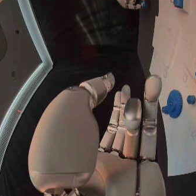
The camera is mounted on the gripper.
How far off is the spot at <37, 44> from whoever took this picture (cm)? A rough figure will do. approx. 112 cm
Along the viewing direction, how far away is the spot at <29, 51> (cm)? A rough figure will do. approx. 100 cm
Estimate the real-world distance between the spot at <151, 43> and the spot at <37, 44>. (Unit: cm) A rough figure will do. approx. 173 cm
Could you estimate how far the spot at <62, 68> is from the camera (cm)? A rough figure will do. approx. 127 cm
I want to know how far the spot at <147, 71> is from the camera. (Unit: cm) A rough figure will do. approx. 43 cm
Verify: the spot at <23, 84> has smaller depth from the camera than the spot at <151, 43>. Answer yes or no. no
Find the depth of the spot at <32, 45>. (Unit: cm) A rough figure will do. approx. 105 cm
